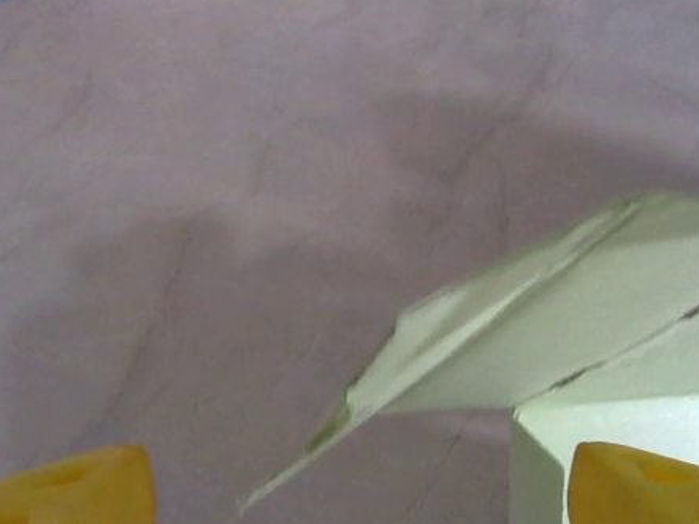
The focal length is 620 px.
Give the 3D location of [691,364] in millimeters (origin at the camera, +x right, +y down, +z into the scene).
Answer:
(87, 26, 156)

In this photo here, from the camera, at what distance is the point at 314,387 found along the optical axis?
0.287 meters

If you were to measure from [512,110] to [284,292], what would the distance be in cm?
19.3

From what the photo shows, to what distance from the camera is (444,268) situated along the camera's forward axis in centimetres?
32.5

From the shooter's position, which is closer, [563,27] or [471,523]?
[471,523]

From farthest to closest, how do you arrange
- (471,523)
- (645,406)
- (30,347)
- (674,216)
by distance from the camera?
(30,347)
(471,523)
(645,406)
(674,216)

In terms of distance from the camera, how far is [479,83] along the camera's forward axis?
40.6 cm

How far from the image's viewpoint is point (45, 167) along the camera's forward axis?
1.190 feet

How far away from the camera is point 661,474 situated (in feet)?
0.262

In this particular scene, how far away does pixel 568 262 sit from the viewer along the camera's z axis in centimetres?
9.4

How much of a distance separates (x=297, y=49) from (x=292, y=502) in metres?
0.297

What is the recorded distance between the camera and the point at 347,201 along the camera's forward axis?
349 millimetres

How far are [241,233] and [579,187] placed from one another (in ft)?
0.635

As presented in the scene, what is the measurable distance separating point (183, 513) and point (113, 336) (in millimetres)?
93

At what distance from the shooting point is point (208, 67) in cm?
41.4

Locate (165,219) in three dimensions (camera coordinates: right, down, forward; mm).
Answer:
(-101, -24, 341)

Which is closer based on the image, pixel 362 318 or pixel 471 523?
pixel 471 523

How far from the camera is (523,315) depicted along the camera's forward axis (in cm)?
10.9

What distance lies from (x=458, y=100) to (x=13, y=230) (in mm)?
274

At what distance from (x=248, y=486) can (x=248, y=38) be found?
0.995 ft

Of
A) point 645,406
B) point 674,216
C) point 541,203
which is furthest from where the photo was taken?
point 541,203

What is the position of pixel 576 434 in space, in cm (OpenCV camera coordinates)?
(6.1, 4.6, 16.6)

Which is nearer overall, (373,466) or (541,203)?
(373,466)
